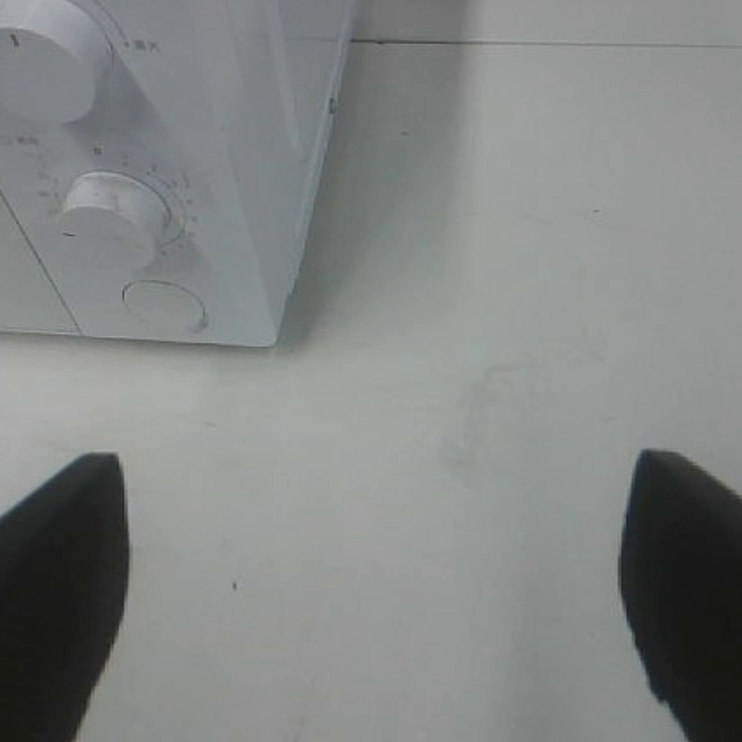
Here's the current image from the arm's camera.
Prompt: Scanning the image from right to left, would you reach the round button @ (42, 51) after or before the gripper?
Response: after

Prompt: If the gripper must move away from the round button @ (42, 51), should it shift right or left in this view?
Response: right

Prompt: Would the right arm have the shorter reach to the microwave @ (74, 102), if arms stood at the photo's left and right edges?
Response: no

